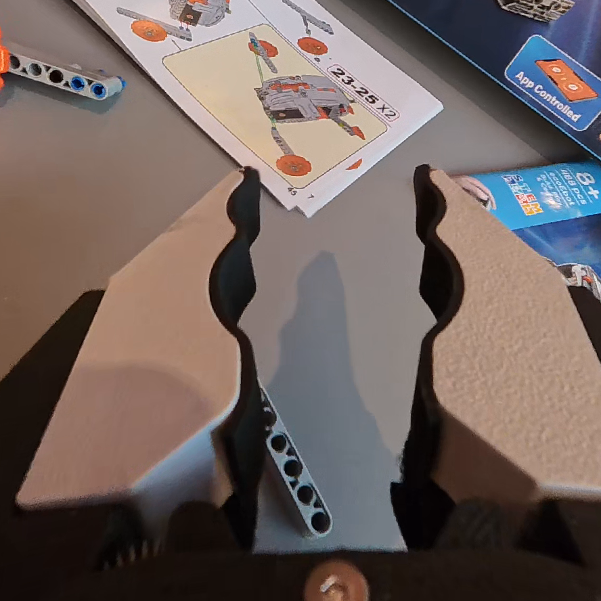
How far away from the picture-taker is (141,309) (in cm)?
9.2

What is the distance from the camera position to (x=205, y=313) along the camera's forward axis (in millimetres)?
90

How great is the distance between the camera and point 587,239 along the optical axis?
0.26 meters

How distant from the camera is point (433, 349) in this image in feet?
0.27

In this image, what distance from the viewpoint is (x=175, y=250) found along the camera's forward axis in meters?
0.10

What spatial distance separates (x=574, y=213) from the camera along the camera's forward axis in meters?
0.27

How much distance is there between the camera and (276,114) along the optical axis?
0.804 ft

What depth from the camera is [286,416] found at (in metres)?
0.18

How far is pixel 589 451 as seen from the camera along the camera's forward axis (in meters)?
0.07
